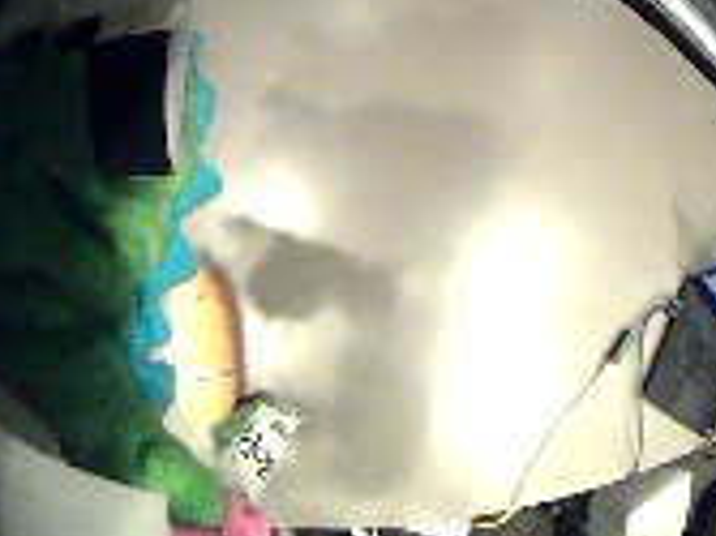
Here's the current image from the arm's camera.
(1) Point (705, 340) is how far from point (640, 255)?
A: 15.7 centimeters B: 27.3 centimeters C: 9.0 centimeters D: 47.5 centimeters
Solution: B: 27.3 centimeters
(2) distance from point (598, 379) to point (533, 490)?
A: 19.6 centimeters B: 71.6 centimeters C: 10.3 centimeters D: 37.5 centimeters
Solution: A: 19.6 centimeters
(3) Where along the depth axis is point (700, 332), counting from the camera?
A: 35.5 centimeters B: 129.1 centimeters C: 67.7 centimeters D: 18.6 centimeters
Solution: A: 35.5 centimeters
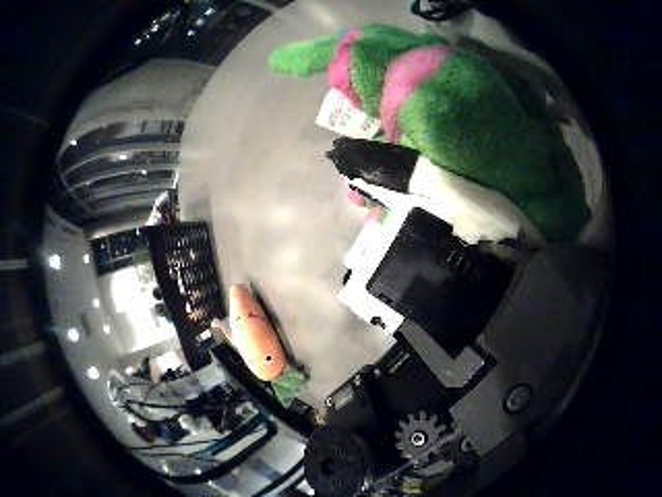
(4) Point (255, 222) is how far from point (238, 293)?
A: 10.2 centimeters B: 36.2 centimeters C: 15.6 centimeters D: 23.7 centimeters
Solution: A: 10.2 centimeters
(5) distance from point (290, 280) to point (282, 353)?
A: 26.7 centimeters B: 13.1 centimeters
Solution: B: 13.1 centimeters
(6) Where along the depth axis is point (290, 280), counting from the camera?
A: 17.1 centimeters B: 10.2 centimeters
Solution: A: 17.1 centimeters
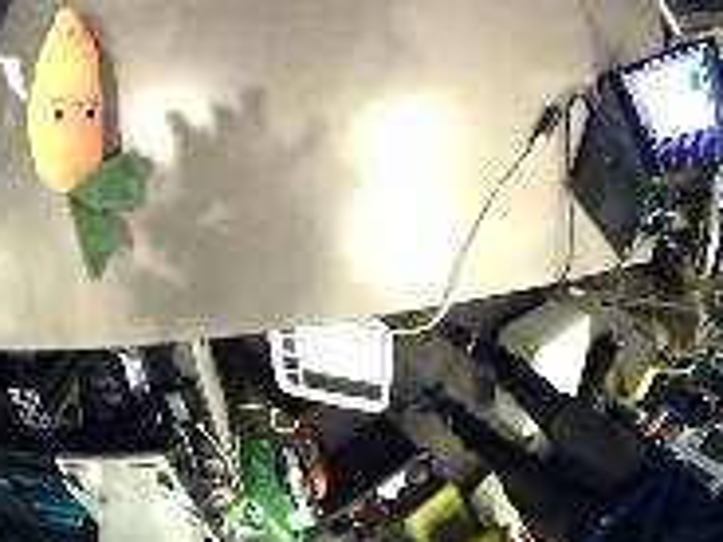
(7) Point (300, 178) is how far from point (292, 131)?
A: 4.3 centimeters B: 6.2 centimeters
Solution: A: 4.3 centimeters
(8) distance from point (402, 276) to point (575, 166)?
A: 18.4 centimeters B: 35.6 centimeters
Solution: B: 35.6 centimeters
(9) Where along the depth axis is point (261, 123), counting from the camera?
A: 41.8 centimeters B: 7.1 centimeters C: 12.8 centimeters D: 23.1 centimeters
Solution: D: 23.1 centimeters
